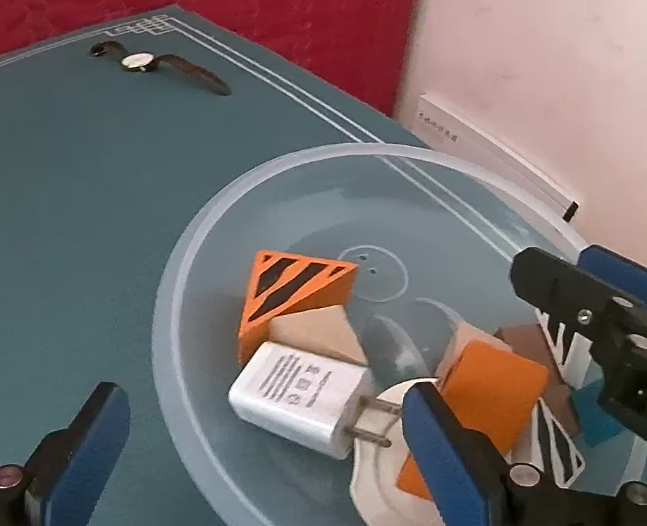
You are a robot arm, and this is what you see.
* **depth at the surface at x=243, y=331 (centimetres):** 14.8
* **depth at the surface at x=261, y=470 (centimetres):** 13.1
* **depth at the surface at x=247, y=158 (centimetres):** 26.2
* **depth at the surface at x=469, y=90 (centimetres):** 76.0
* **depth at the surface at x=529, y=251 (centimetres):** 13.8
